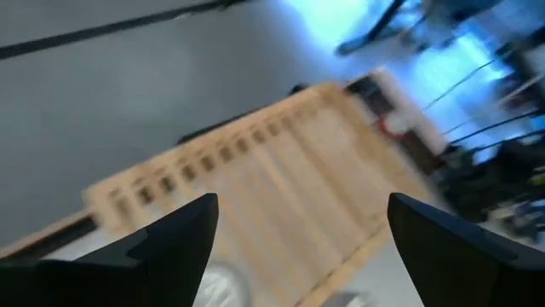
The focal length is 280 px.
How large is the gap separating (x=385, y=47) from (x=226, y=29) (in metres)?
1.25

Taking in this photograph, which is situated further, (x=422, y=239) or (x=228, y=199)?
(x=228, y=199)

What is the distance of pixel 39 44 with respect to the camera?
4.406 ft

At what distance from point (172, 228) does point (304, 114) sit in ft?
1.24

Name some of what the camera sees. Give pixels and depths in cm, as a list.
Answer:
- slats (281,188): 36.7 cm

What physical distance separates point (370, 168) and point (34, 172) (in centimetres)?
132.6

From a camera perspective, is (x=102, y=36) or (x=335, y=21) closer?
(x=102, y=36)

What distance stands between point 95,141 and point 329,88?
118.0 cm

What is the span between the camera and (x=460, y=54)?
2.22m

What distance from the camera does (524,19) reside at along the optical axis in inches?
65.33

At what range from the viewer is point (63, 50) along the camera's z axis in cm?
136.6

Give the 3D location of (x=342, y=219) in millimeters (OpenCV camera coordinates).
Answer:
(92, 86, 374)

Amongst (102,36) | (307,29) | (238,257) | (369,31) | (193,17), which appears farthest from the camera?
(369,31)

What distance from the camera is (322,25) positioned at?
206.5 cm

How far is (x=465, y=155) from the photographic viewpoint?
636mm

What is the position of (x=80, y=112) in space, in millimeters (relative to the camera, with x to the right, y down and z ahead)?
(-900, -201, 1264)

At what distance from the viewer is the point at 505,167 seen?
0.48 metres

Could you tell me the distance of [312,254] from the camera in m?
0.34
